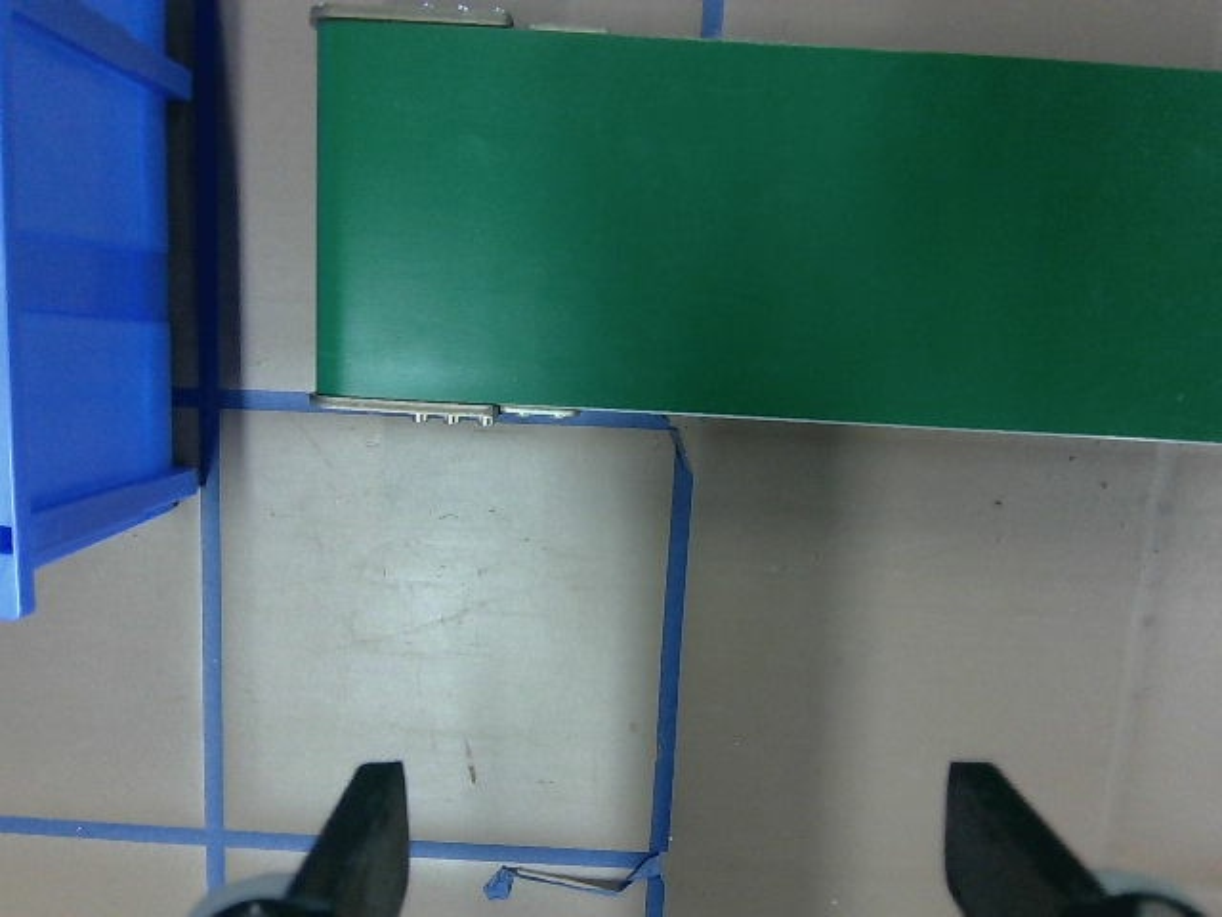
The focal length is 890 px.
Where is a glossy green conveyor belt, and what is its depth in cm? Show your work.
Position in the image: (575, 220)
Edges: (760, 415), (779, 47)
Size in pixels = √((779 − 760)² + (415 − 47)²) = 368 px
Physical size ≈ 14.9 cm
Depth = focal length × physical size / size in pixels = 890 × 14.9 / 368 = 36.0 cm
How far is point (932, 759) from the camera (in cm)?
47.2
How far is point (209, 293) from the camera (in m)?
0.438
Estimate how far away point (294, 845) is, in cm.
48.1
